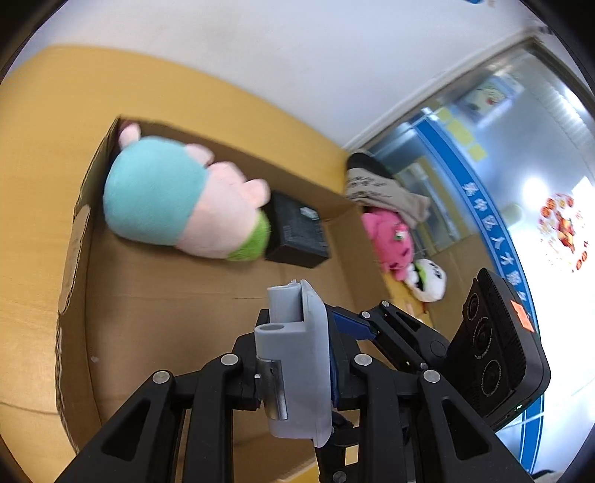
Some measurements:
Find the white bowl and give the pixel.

I can't find the white bowl in this picture.

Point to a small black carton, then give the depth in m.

x=297, y=234, 0.326 m

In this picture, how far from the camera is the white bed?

I can't spot any white bed.

